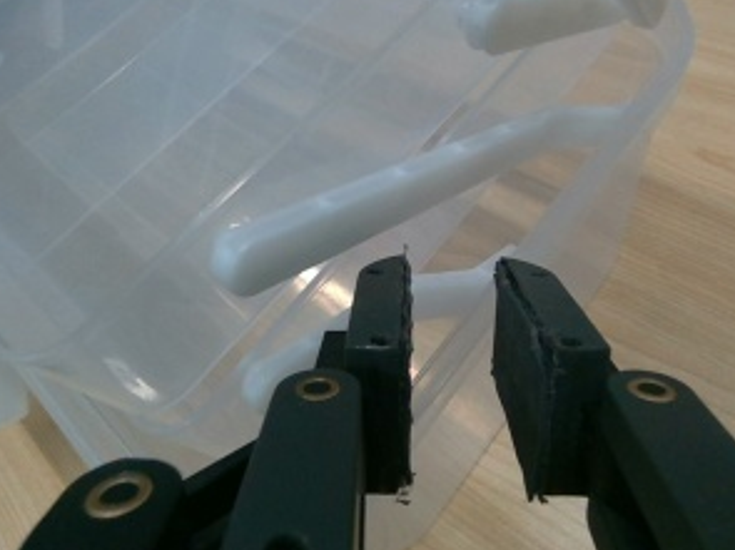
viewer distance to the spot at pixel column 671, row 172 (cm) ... 23.0
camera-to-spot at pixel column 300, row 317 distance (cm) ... 24.1
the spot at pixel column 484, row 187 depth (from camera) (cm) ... 25.0
